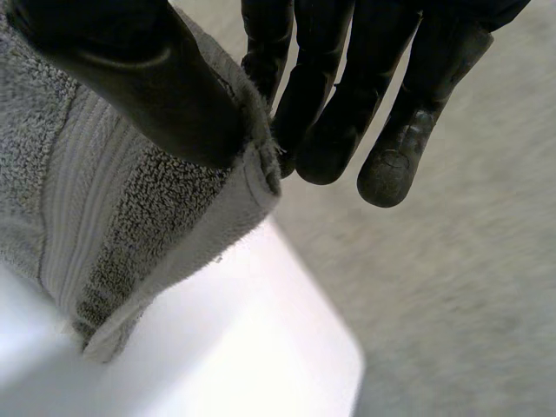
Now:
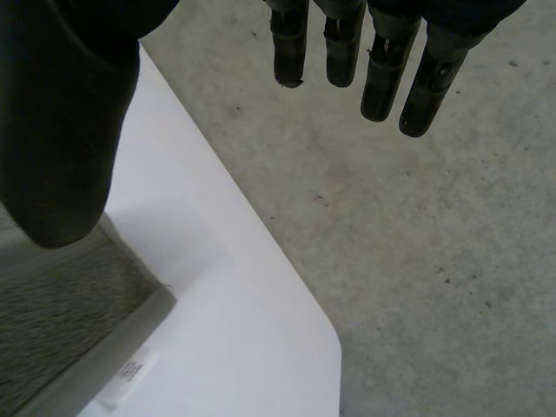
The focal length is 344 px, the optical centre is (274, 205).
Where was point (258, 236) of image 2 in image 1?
[289, 268]
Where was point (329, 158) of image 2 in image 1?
[346, 204]
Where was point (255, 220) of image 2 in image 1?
[288, 254]
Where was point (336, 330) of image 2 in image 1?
[360, 349]
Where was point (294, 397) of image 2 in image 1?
[308, 396]
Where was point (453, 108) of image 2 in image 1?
[447, 161]
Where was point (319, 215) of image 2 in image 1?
[340, 250]
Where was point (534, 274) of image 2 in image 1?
[536, 304]
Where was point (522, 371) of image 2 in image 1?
[536, 396]
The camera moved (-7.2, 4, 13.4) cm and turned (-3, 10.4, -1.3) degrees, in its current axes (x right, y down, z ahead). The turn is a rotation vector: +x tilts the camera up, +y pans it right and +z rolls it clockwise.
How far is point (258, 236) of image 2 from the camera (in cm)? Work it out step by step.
Same point in image 1: (289, 268)
Lens distortion: small
Corrected for the turn = (289, 268) rotated by (3, -10.4, 1.3) degrees = (225, 250)
Parallax in x = 225 - 258 = -33 px
Pixels from centre = 225 - 274 = -49 px
Depth = (focal length · move right - pixels from centre · move ahead) / parallax = (344 · (-7.2) - (-49) · 13.4) / (-33) = (-2476.8 - (-656.6)) / (-33) = -1820.2 / (-33) = 55.2 cm
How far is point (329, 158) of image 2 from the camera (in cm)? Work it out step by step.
Same point in image 1: (346, 204)
Lens distortion: small
Corrected for the turn = (346, 204) rotated by (3, -10.4, 1.3) degrees = (283, 187)
Parallax in x = 283 - 329 = -46 px
Pixels from centre = 283 - 274 = 9 px
Depth = (focal length · move right - pixels from centre · move ahead) / parallax = (344 · (-7.2) - 9 · 13.4) / (-46) = (-2476.8 - 120.6) / (-46) = -2597.4 / (-46) = 56.5 cm
